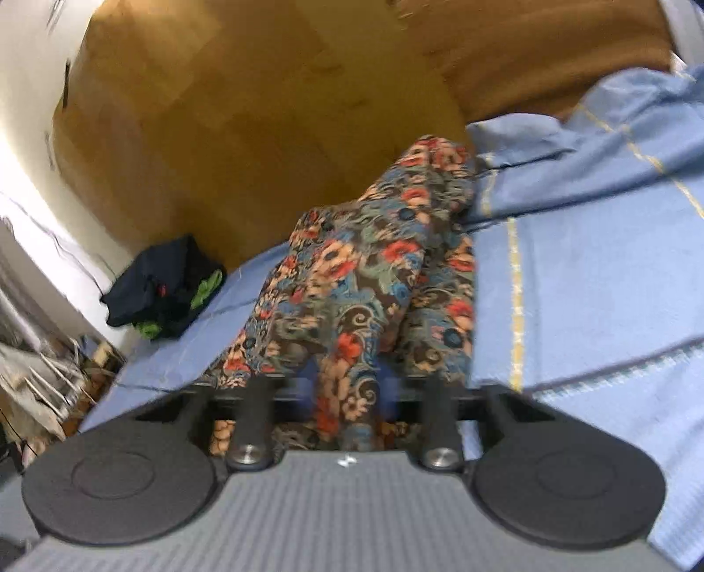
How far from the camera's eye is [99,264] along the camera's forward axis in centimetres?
68.8

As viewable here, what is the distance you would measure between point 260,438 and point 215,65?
16.37 inches

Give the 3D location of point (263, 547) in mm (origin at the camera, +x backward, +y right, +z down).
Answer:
(-36, -12, 40)

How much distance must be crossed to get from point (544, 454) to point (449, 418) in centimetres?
2.5

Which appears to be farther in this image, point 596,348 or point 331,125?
point 331,125

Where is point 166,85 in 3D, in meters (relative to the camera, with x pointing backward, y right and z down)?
(-0.339, -0.245, -0.269)

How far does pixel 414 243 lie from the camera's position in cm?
19.2

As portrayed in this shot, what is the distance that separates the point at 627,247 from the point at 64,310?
3.543ft

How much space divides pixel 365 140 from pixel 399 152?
0.135ft

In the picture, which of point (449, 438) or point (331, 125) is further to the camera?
point (331, 125)

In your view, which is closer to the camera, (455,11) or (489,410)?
(489,410)

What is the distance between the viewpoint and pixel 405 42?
0.260 meters

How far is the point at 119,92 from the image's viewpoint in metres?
0.350

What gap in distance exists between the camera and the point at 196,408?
0.237ft

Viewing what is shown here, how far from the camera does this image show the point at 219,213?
0.479m

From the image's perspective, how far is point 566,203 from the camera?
21.3 centimetres

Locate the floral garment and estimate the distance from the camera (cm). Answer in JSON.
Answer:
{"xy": [378, 273], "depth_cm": 17.6}

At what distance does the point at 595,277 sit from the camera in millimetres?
157

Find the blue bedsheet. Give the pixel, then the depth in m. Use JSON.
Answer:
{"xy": [594, 273], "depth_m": 0.159}
